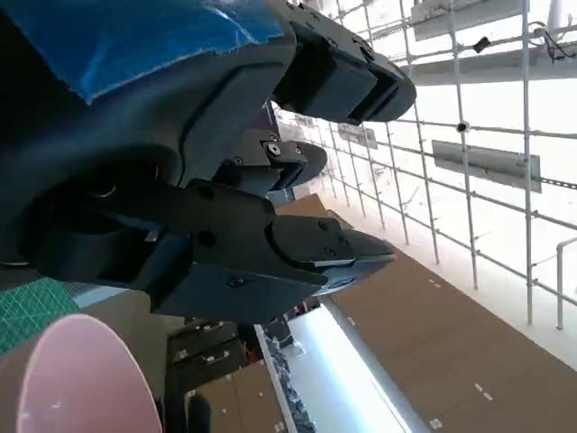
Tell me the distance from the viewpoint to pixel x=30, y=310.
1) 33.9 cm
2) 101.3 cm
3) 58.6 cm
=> 1) 33.9 cm
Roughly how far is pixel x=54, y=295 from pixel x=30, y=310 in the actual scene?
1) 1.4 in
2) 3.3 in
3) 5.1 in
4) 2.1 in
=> 4) 2.1 in
